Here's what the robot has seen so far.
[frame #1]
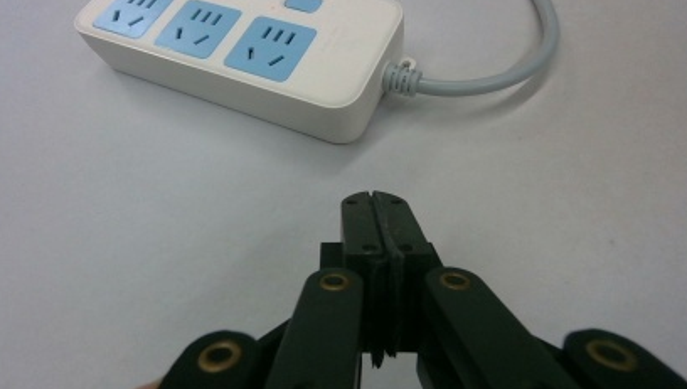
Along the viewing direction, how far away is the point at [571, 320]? roughly 138 millimetres
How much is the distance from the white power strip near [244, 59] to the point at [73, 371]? roughly 149 millimetres
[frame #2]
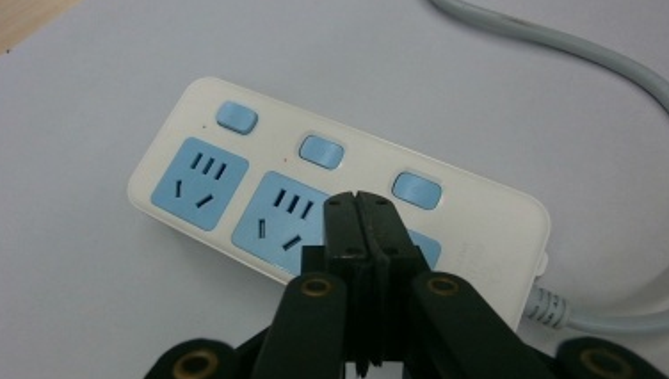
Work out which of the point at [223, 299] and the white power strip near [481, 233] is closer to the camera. the white power strip near [481, 233]
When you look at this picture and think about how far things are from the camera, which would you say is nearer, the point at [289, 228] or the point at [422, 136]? the point at [289, 228]
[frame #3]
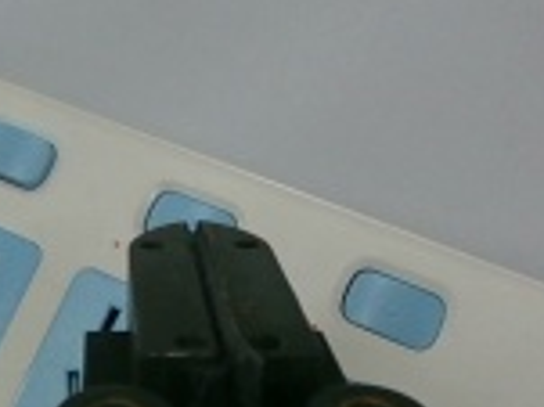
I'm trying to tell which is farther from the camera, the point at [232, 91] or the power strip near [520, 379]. the point at [232, 91]
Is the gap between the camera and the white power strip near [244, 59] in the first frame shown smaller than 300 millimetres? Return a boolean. true
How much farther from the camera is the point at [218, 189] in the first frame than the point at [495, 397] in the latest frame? 28 millimetres
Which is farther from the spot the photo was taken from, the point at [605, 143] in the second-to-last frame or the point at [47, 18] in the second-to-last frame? the point at [47, 18] in the second-to-last frame
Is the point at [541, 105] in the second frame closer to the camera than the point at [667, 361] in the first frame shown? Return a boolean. false
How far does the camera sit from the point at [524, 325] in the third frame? roughly 152 millimetres
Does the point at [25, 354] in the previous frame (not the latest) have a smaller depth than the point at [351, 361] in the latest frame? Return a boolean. false
